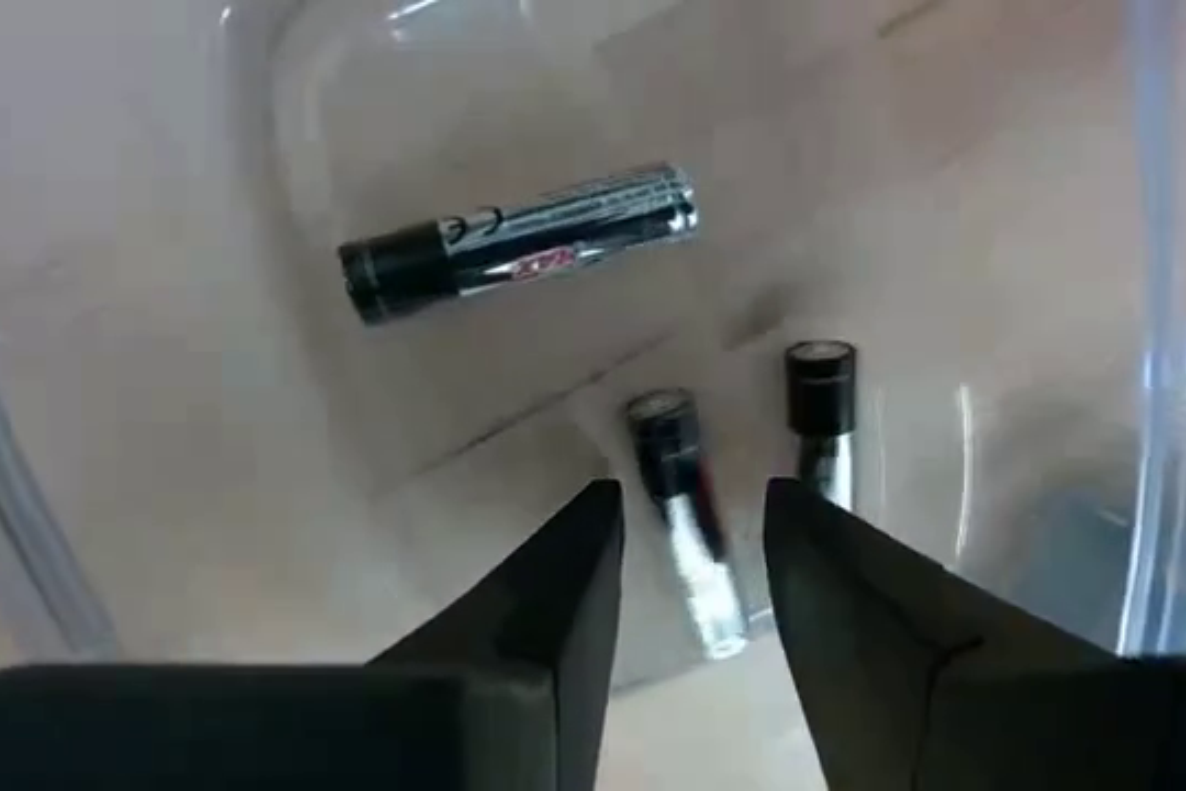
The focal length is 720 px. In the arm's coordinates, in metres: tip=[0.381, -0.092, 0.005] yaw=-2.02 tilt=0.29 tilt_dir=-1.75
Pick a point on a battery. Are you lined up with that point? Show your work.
Battery: pixel (455, 255)
Where the gripper would land: (680, 489)
Error right in the image ≈ -0.034 m
Error up in the image ≈ 0.040 m
Image right, in the arm's axes = (cos(yaw), sin(yaw)) = (cos(-2.02), sin(-2.02)) = (-0.434, -0.901)
Image up, in the arm's axes = (-sin(yaw), cos(yaw)) = (0.901, -0.434)
Move = error right × image right + error up × image up = -0.034 × (-0.434, -0.901) + 0.040 × (0.901, -0.434) = (0.051, 0.013) m
New position = tip + move = (0.381, -0.092) + (0.051, 0.013) = (0.432, -0.079) m
Distance to move = √(0.051² + 0.013²) = 0.053 m
Lined up (within 0.02 m)? 0.053 ≥ 0.02, so no
